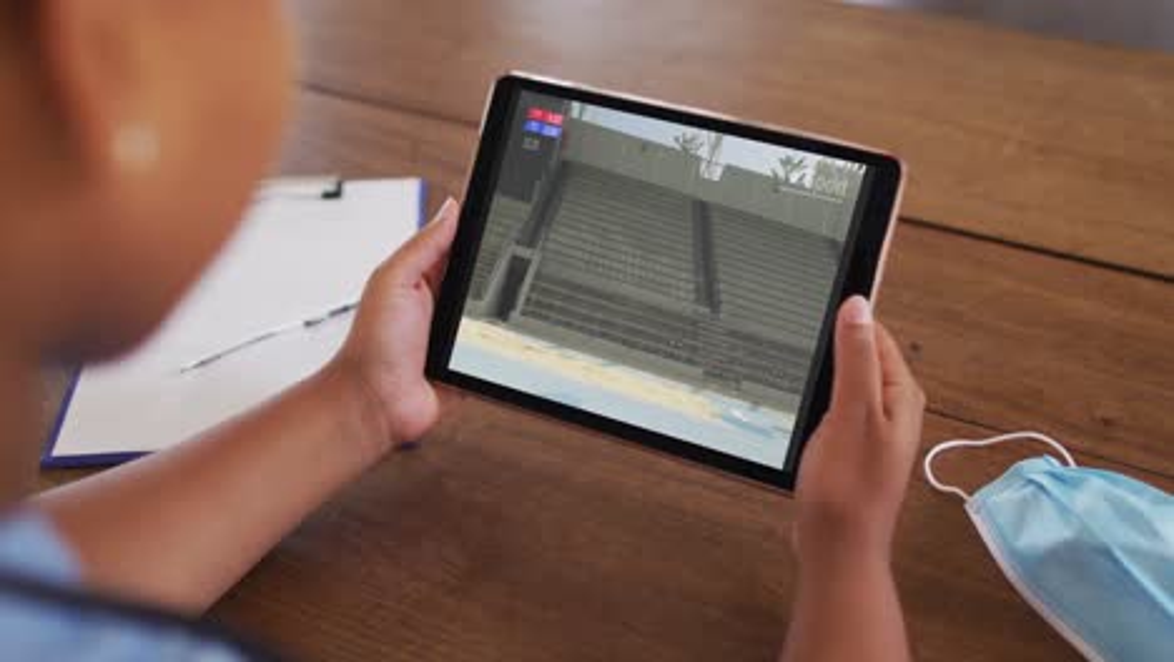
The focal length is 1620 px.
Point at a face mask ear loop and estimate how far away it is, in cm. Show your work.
Location: (979, 445)
Edges: (921, 470), (1059, 442)
Size in pixels = sqrt((1059 - 921)^2 + (470 - 442)^2) = 141 px
True size: about 8.1 cm
Distance = focal length * true size / size in pixels = 1620 * 8.1 / 141 = 93.1 cm
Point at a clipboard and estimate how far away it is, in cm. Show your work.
Location: (267, 299)
Edges: (41, 465), (417, 179)
Size in pixels = sqrt((417 - 41)^2 + (465 - 179)^2) = 472 px
True size: about 30.7 cm
Distance = focal length * true size / size in pixels = 1620 * 30.7 / 472 = 105.4 cm
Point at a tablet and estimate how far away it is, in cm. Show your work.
Location: (658, 269)
Edges: (457, 239), (869, 294)
Size in pixels = sqrt((869 - 457)^2 + (294 - 239)^2) = 416 px
True size: about 23.6 cm
Distance = focal length * true size / size in pixels = 1620 * 23.6 / 416 = 91.9 cm
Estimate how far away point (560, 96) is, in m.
0.944
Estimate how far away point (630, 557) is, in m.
0.889
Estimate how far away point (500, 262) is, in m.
0.941
